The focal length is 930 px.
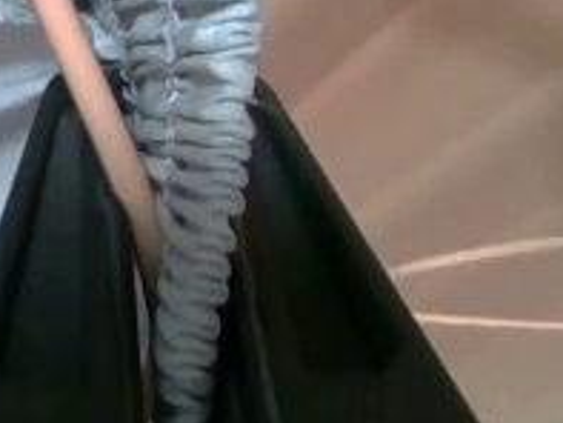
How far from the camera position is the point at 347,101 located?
2.698 feet

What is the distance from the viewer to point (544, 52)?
741 millimetres

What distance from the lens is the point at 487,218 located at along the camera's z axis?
2.789 feet

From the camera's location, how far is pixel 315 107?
83.8 centimetres

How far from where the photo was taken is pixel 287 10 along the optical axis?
78.2cm

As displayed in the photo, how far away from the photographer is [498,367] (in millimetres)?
944
